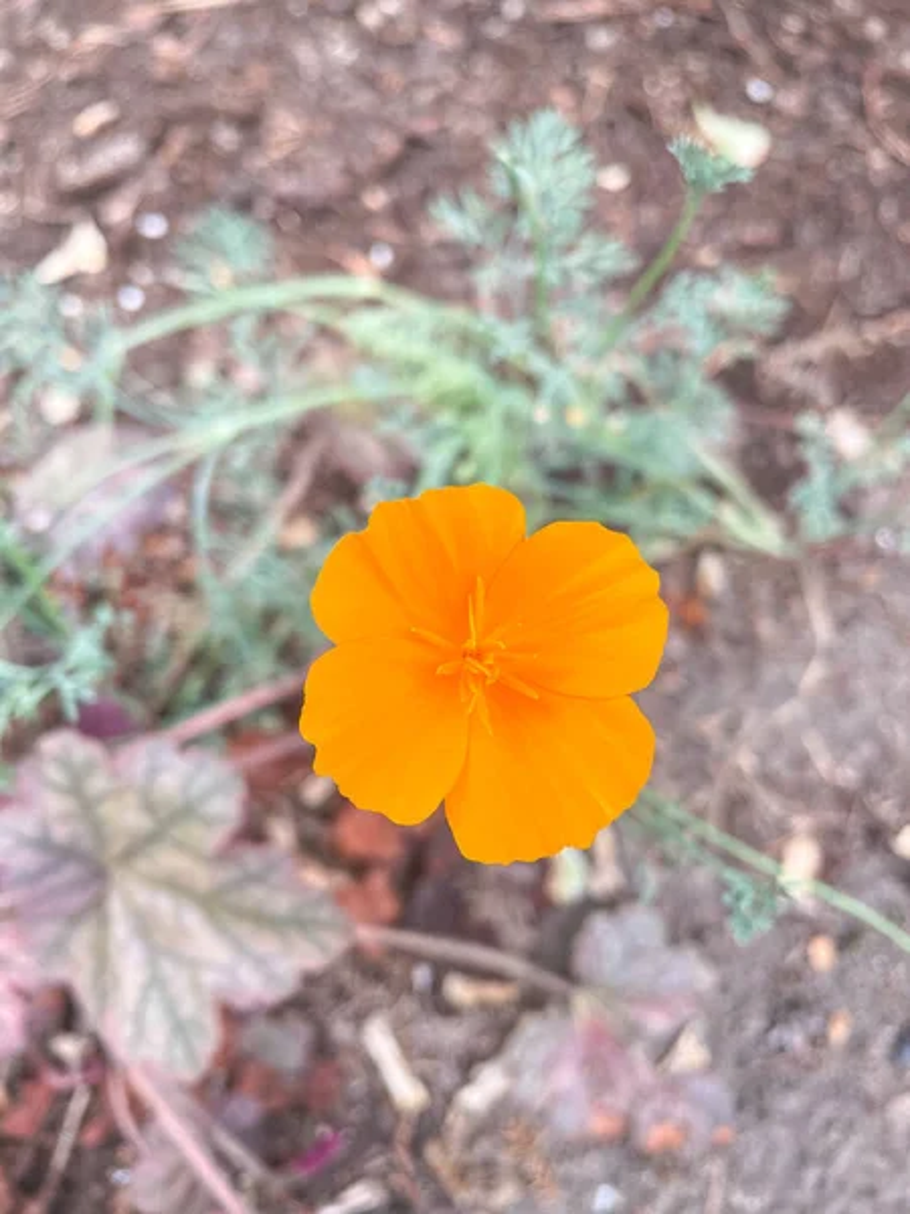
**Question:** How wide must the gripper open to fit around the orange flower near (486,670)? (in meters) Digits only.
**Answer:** 0.059

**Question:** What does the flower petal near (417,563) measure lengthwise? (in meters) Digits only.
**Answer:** 0.037

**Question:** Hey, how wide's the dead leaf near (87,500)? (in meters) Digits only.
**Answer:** 0.028

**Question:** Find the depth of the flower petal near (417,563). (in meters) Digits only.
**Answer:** 0.268

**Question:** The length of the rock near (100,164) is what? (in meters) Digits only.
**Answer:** 0.024

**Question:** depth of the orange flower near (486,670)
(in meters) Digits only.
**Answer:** 0.267

